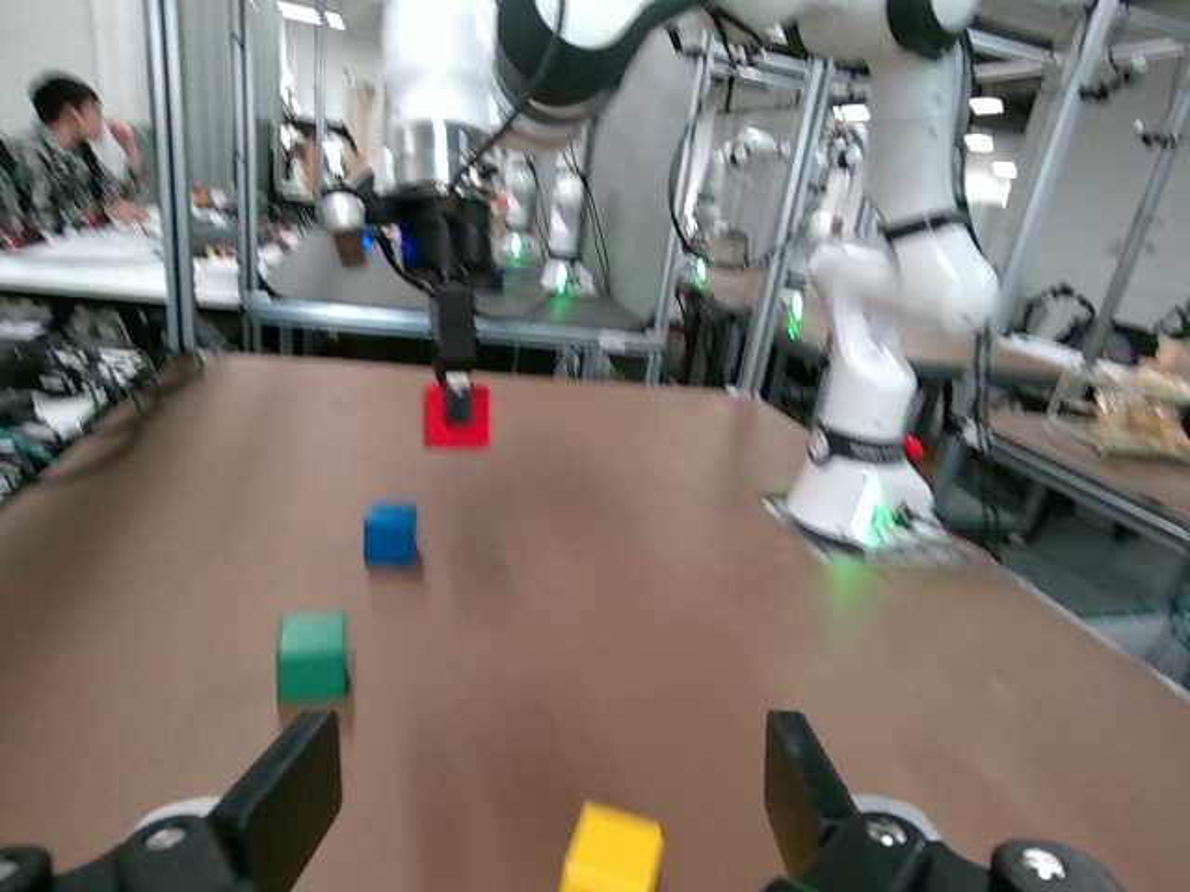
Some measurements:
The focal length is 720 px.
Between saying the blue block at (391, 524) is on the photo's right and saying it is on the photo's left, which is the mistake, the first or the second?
The first.

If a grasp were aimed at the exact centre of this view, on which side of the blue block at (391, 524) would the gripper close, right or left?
Right.

